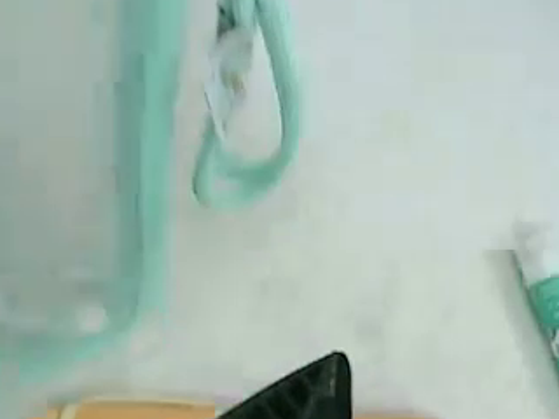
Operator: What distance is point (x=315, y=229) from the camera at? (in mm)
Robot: 312 mm
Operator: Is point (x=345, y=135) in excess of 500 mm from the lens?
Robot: No
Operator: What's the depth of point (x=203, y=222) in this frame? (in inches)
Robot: 12.1 in
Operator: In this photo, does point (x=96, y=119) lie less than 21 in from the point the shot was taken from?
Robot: Yes
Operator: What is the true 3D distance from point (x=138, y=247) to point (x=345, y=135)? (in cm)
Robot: 9.5 cm
